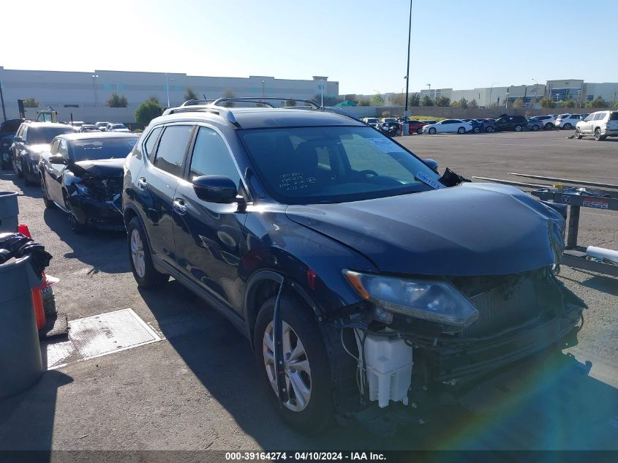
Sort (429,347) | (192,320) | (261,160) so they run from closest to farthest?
(429,347), (261,160), (192,320)

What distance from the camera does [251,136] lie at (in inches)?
161

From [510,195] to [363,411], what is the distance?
189 centimetres

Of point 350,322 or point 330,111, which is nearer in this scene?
point 350,322

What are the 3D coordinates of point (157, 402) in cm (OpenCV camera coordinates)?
(-109, 123, 378)

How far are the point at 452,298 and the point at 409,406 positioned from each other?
0.60 meters

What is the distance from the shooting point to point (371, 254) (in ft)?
9.09

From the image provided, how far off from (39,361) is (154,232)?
1642 mm

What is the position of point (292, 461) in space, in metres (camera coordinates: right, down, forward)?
(-0.10, 1.36, 3.10)

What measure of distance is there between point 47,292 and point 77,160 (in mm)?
5374

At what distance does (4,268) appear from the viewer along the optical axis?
365cm

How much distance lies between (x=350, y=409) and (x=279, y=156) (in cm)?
197

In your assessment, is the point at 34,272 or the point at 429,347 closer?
the point at 429,347

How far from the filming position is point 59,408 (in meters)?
3.73

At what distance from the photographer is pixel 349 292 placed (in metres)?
2.73

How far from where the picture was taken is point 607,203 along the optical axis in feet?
18.6

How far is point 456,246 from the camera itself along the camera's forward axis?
282cm

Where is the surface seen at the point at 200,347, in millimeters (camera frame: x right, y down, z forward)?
(-960, 1025, 4633)

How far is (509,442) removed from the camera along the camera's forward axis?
2.94m

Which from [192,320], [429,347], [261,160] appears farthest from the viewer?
[192,320]

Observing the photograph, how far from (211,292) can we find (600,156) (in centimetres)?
2327

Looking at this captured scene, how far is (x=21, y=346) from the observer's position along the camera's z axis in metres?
3.85
